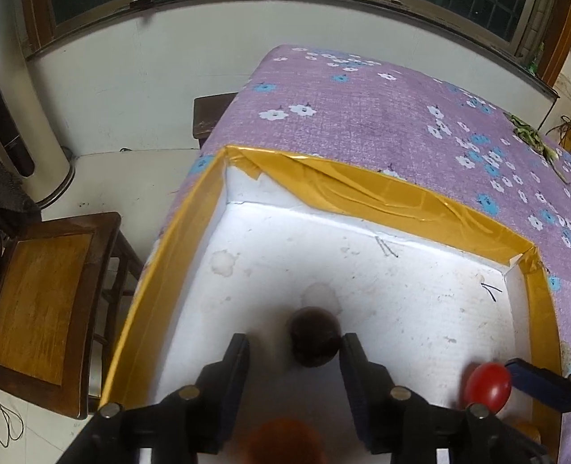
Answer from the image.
Query: Is the distance from the camera to the point at (299, 344) smaller than the distance from the camera to the point at (299, 263)?
Result: Yep.
Query: Where along the depth axis is the dark fruit at (314, 336), counting from the camera? Report lengths in centimetres. Use a full sentence.
Result: The dark fruit at (314, 336) lies at roughly 11.1 centimetres from the camera.
Query: Find the depth of the point at (62, 246). Report lengths in centimetres. Use a full sentence.
Result: The z-distance from the camera to the point at (62, 246) is 46.4 centimetres.
Query: Estimate depth: the point at (480, 166). Report lengths in centimetres. Use a full sentence.
Result: The z-distance from the camera to the point at (480, 166) is 25.2 centimetres.
Query: How far back from the lens is the point at (510, 210)? Report lengths in centimetres. Use a full sentence.
Result: The z-distance from the camera to the point at (510, 210) is 21.6 centimetres.
Query: What is the direct line distance between the point at (299, 263) and the dark fruit at (314, 336)? Report lengths in centimetres. Use a full sentence.
Result: A straight line from the point at (299, 263) to the dark fruit at (314, 336) would be 4.9 centimetres long.
